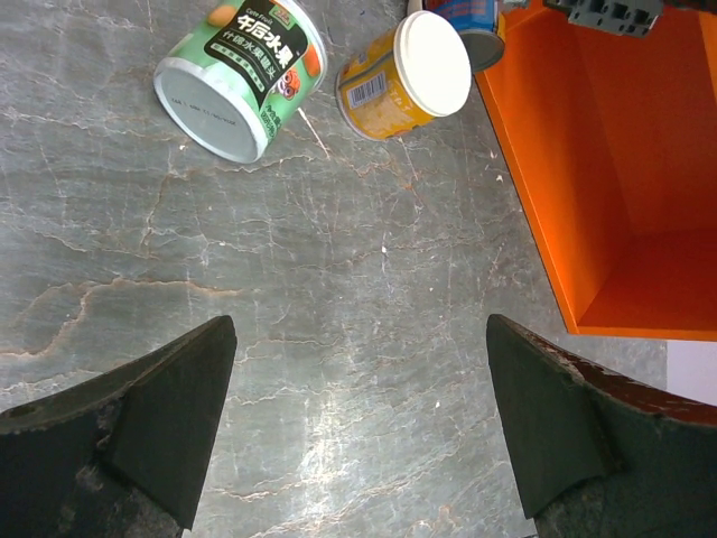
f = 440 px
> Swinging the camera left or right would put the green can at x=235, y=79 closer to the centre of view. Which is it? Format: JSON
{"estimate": "left"}
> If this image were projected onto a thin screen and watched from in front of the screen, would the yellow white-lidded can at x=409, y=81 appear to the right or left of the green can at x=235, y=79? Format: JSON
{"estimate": "right"}
